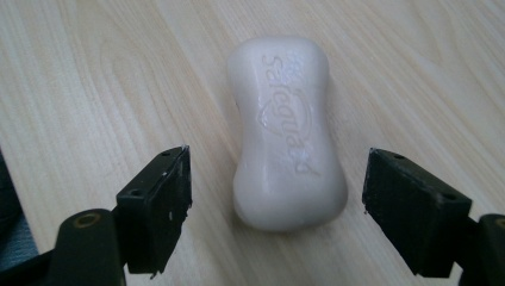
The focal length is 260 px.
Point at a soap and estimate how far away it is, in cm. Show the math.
Pixel: (285, 128)
Opposite edges: (282, 37), (292, 230)
Size in pixels = √((292 - 282)² + (230 - 37)²) = 193 px
Real size ≈ 8.8 cm
Depth = focal length × real size / size in pixels = 260 × 8.8 / 193 = 11.9 cm
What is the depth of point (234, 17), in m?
0.156
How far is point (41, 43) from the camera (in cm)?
14.8
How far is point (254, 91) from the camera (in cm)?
11.6
